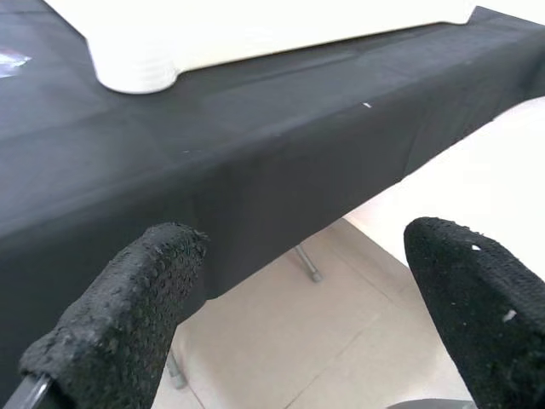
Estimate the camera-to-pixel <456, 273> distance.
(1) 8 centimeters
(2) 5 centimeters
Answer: 1
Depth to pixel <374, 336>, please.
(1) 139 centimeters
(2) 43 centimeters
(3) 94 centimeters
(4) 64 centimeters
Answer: 3
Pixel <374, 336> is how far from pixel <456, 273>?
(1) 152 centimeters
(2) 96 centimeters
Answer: 2
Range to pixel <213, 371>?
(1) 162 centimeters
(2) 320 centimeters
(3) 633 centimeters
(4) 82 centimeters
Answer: 4
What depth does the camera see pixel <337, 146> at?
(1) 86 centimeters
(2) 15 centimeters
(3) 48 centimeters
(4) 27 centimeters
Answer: 4
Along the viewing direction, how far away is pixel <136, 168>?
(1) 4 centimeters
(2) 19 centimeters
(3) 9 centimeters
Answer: 2
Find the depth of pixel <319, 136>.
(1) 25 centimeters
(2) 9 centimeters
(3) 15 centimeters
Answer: 1
